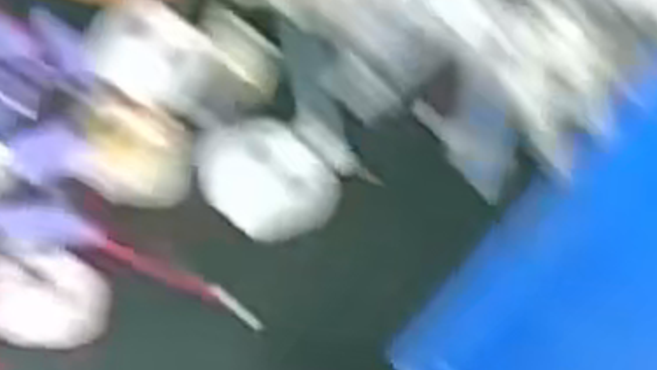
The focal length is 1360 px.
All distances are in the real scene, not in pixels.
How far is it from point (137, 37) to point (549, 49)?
0.241 meters

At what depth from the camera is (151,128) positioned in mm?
776

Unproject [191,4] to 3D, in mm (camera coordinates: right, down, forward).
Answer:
(-80, -106, 803)

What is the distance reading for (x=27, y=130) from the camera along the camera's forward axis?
78.9 centimetres

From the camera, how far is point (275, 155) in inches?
29.57

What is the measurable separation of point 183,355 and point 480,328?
7.18 inches

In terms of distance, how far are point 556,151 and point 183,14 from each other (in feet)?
0.769

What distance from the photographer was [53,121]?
78.9cm

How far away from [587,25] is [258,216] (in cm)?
20.7

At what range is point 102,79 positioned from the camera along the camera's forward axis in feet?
2.616

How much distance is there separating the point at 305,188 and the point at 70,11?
18.1cm

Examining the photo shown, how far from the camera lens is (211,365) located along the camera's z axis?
2.329 ft

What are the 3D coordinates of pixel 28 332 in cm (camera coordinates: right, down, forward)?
(-15.5, 7.6, 72.1)

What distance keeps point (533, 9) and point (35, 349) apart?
321 mm

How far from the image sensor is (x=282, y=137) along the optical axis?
0.756 meters

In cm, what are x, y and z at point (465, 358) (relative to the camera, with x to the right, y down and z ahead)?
(6.0, 7.6, 60.2)

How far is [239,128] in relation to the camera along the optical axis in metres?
0.757

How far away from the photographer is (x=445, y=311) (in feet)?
1.999
